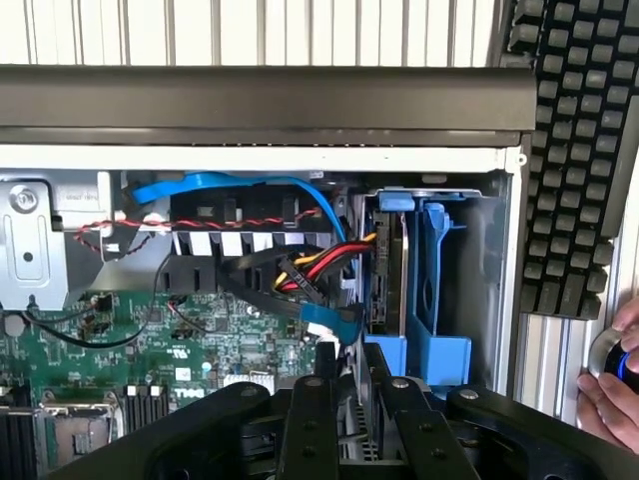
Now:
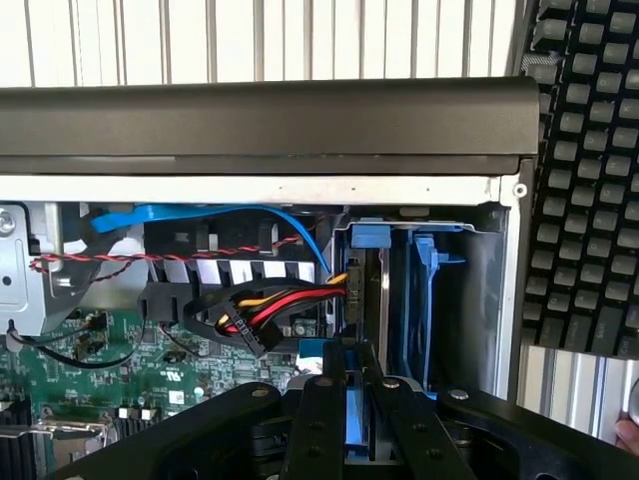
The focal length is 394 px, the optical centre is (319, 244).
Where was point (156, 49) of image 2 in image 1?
[160, 37]
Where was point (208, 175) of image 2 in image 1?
[258, 146]
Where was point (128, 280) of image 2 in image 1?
[133, 262]
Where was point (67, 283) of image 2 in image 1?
[115, 248]
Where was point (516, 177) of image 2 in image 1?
[518, 149]
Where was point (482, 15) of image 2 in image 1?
[465, 18]
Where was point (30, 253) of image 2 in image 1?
[52, 229]
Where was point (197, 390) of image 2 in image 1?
[204, 365]
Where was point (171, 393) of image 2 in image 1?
[177, 370]
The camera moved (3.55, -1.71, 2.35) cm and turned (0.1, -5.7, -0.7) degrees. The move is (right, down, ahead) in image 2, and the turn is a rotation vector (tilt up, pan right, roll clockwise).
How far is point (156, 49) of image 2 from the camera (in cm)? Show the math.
Same point in image 1: (160, 37)
Lens distortion: small
Corrected for the turn = (160, 37) rotated by (-0.1, 5.7, 0.7) degrees = (206, 43)
Disparity in x = 206 − 156 = 50 px
Pixels from centre = 206 − 319 = -113 px
Depth = (focal length × move right − pixels from centre × move ahead) ÷ disparity = (394 × 3.55 − (-113) × 2.35) ÷ 50 = (1398.7 − (-265.55)) ÷ 50 = 1664.25 ÷ 50 = 33.3 cm
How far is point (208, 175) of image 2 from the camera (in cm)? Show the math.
Same point in image 1: (258, 146)
Lens distortion: small
Corrected for the turn = (258, 146) rotated by (-0.1, 5.7, 0.7) degrees = (299, 147)
Disparity in x = 299 − 208 = 91 px
Pixels from centre = 299 − 319 = -20 px
Depth = (focal length × move right − pixels from centre × move ahead) ÷ disparity = (394 × 3.55 − (-20) × 2.35) ÷ 91 = (1398.7 − (-47)) ÷ 91 = 1445.7 ÷ 91 = 15.9 cm
